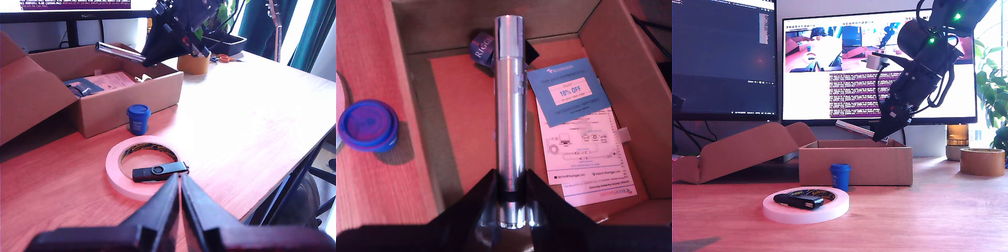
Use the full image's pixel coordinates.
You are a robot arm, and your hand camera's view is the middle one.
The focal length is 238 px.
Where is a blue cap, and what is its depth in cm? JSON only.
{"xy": [367, 126], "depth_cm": 16.5}
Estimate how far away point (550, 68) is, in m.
0.263
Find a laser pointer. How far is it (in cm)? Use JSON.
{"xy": [510, 105], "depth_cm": 12.6}
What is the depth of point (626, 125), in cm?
25.7
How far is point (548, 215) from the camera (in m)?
0.084
